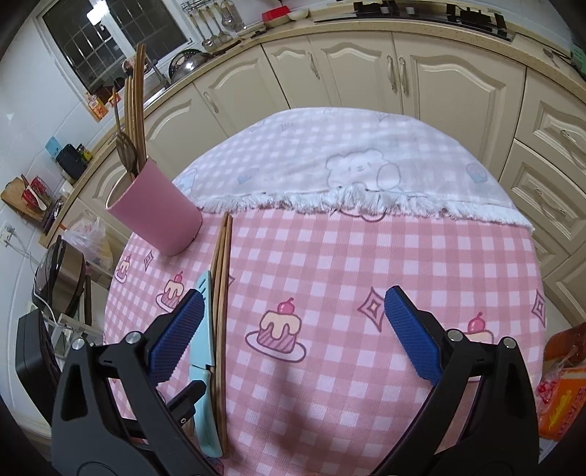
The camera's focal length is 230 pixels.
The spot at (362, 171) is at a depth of 222 mm.
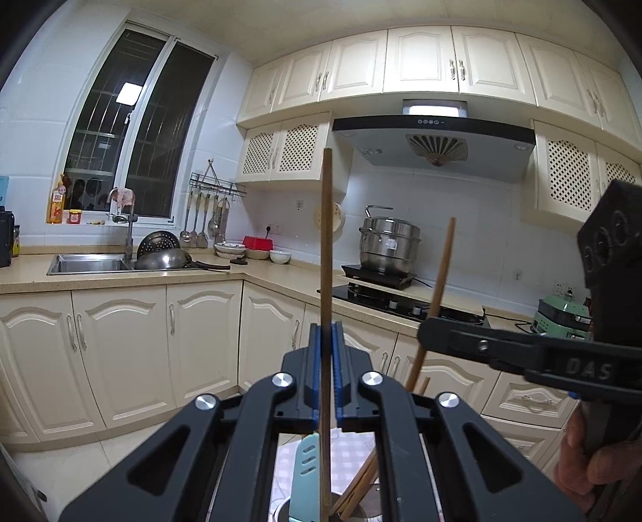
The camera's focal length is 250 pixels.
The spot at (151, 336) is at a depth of 827 mm.
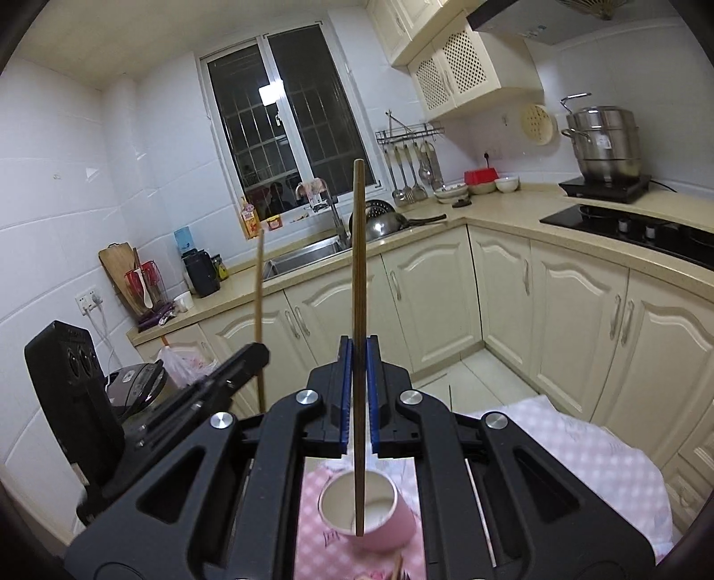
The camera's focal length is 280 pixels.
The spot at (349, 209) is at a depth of 1652 mm.
